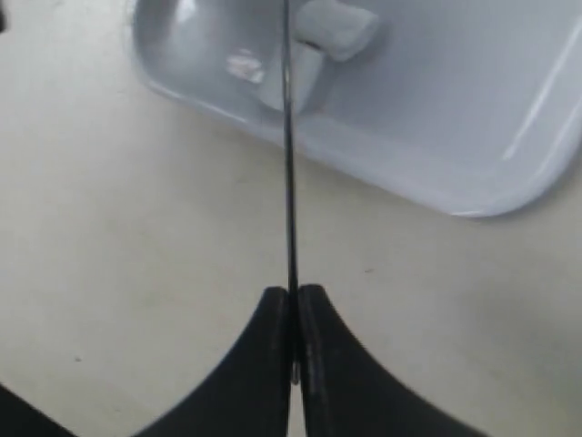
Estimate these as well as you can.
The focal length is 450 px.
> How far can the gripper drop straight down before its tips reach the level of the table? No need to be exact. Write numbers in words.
eight centimetres
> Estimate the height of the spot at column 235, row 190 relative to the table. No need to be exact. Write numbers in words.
zero centimetres
